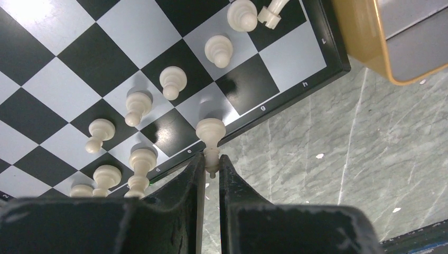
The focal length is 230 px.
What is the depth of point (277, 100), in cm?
15.6
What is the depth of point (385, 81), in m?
0.17
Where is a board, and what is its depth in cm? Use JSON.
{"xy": [87, 50], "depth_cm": 12.5}
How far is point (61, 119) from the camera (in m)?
0.15
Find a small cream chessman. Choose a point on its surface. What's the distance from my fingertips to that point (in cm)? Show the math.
Where the fingertips would meet: pixel (213, 155), depth ~ 14.9 cm
Small cream chessman: pixel (101, 128), depth ~ 14.8 cm
Forward = object depth - fingertip depth = 14.8 - 14.9 = -0.1 cm
Right of the fingertips ~ -7.3 cm
Down from the fingertips ~ -1.8 cm
Straight-line distance = sqrt(forward**2 + right**2 + down**2) = sqrt((-0.1)**2 + (-7.3)**2 + (-1.8)**2) = 7.5 cm
